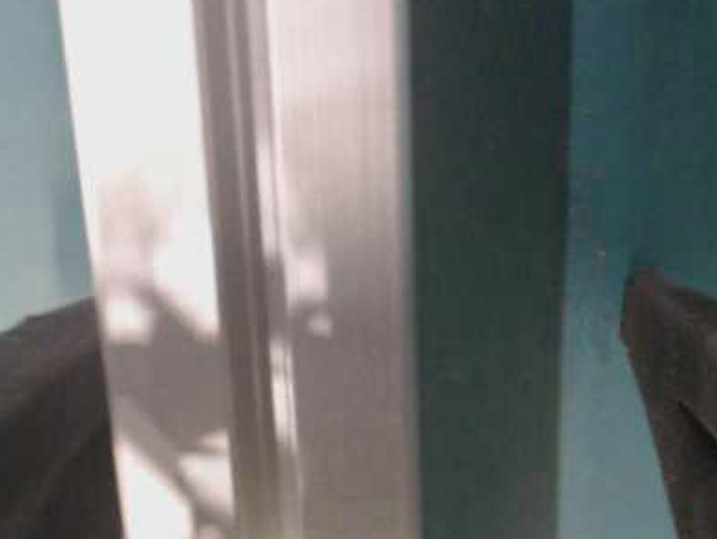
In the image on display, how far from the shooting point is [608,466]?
178 millimetres

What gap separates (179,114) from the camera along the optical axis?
95mm

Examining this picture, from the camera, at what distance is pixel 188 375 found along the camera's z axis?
101 mm

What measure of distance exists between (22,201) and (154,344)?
2.93 inches

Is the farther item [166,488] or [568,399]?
[568,399]

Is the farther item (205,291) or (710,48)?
(710,48)

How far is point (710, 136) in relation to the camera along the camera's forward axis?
0.161m

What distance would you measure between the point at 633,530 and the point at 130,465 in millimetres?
94

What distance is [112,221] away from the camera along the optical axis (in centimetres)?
9.8

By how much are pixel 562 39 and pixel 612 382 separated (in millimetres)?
51

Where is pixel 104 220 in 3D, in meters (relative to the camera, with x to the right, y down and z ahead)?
(-0.021, -0.004, 0.098)

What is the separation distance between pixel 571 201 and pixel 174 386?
0.260 ft

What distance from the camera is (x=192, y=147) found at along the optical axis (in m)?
0.095

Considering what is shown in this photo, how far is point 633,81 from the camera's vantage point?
0.159 metres

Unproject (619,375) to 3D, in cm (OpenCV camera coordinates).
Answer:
(3.8, 1.5, 17.2)

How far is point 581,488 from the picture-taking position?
0.588ft

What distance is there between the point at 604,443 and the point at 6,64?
101 millimetres

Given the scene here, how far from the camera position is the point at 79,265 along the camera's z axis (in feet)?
0.556

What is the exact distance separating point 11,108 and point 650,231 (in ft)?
0.294

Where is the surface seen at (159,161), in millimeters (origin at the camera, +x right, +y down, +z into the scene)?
(-16, -9, 96)
